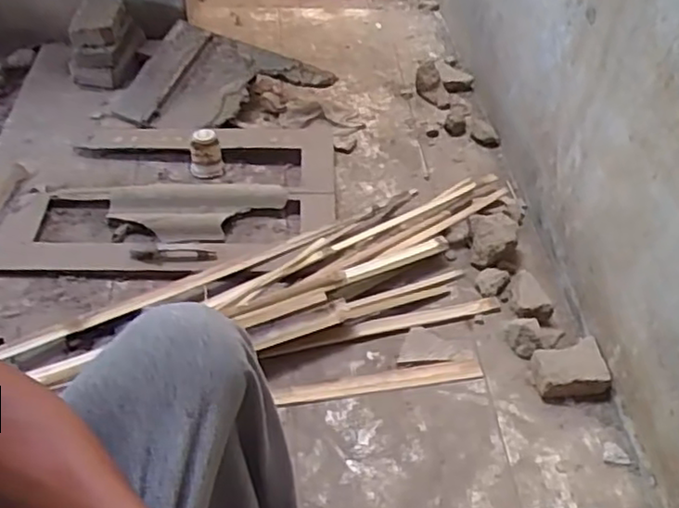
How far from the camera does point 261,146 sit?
4.667 ft

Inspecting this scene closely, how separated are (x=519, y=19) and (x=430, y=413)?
0.871 meters

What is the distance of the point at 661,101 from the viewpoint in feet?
2.861

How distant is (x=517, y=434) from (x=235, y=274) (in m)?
0.520

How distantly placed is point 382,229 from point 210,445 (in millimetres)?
829

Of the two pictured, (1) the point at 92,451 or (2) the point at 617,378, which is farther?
(2) the point at 617,378

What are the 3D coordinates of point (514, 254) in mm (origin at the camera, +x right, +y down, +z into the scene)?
(310, 1, 1199)

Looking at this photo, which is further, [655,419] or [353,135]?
[353,135]

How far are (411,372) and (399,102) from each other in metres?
0.791

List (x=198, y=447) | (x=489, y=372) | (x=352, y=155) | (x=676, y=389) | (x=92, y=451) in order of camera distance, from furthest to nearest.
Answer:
1. (x=352, y=155)
2. (x=489, y=372)
3. (x=676, y=389)
4. (x=198, y=447)
5. (x=92, y=451)

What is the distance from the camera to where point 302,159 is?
55.53 inches

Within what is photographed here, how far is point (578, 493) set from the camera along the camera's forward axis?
3.044 feet

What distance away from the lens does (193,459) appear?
45.6 cm

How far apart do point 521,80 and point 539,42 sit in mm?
98

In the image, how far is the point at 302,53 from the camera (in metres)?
1.799

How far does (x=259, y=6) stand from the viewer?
6.782 feet

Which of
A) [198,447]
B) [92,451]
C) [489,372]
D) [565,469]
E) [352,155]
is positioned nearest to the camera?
[92,451]

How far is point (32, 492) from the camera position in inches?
15.84

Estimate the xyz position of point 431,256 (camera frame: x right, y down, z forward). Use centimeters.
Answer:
(16.6, 0.4, 122.0)

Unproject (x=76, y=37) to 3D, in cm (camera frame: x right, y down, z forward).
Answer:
(-60.4, -49.8, 155.4)

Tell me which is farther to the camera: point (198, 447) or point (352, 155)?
point (352, 155)

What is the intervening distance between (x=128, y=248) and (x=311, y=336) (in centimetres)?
38.2

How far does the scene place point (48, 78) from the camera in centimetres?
166.2
